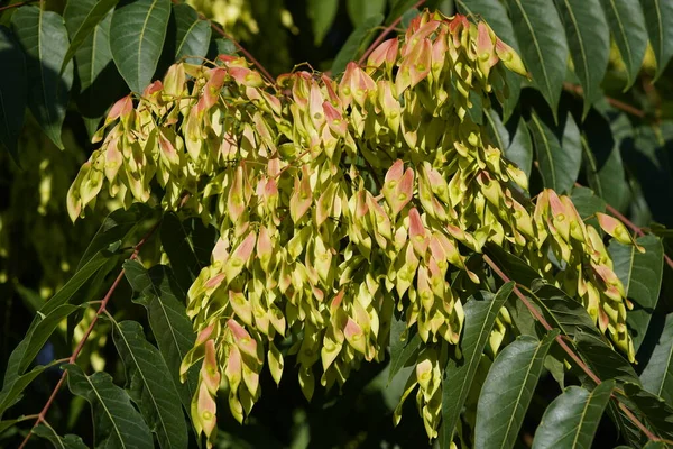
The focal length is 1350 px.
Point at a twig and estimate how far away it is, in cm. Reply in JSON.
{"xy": [567, 348], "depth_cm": 67.5}
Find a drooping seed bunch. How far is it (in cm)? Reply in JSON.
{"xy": [342, 210], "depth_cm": 65.1}
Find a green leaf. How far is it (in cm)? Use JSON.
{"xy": [470, 355], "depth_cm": 65.9}
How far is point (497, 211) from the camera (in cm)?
67.7
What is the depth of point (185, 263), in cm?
76.0
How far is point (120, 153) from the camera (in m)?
0.69
